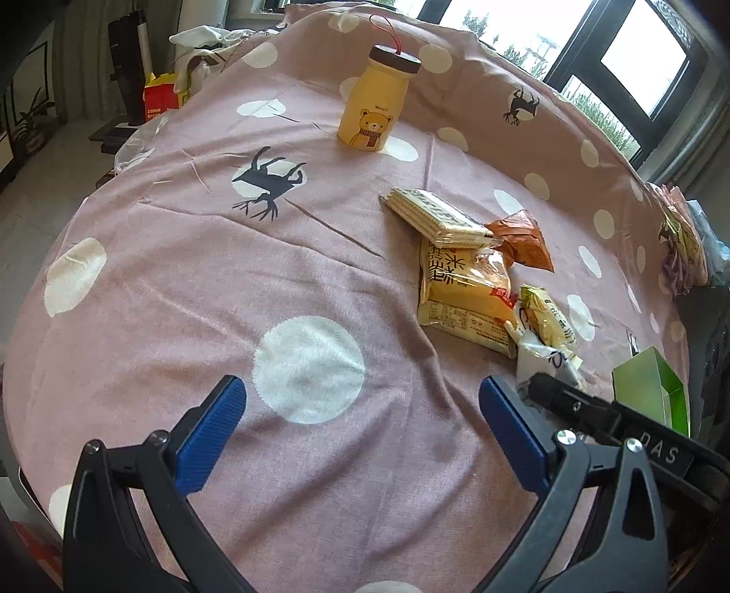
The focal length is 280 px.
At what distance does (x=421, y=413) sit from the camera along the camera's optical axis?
0.553ft

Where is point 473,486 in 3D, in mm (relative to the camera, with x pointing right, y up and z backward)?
(72, -126, -146)

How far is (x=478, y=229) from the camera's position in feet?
0.695

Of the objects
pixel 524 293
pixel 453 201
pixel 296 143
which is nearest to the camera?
pixel 524 293

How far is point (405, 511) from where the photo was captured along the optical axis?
12.7 centimetres

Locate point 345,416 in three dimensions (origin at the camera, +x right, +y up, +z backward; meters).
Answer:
(-0.012, -0.069, -0.154)

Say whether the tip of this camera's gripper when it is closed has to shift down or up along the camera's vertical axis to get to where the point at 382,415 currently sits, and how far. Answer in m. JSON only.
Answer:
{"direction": "down", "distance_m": 0.037}

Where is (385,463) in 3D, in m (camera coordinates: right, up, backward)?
(0.011, -0.097, -0.144)

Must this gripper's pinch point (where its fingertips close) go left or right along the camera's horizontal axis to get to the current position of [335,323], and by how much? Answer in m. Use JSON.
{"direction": "left", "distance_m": 0.021}

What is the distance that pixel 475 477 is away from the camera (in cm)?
15.0

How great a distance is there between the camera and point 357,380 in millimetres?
170

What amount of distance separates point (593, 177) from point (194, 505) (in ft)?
2.634

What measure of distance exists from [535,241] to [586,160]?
45.8 centimetres

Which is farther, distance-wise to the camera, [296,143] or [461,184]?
[461,184]

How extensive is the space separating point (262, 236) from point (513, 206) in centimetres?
36.6

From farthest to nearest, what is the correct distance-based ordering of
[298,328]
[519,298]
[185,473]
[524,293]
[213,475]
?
[519,298] → [524,293] → [298,328] → [213,475] → [185,473]

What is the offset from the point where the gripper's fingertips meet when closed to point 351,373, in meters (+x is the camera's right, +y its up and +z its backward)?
(-0.009, -0.012, -0.041)

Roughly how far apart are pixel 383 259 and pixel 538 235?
0.565ft

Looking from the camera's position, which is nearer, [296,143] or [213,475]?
[213,475]

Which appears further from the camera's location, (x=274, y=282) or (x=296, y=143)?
(x=296, y=143)

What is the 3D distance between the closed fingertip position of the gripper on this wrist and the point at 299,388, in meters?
0.049

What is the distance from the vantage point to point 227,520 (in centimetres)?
9.5

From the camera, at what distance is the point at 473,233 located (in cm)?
20.9

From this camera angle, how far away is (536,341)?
20.6 centimetres

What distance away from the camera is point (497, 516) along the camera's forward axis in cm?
13.4

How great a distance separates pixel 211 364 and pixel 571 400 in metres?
0.211

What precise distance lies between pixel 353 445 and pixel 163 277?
0.166 m
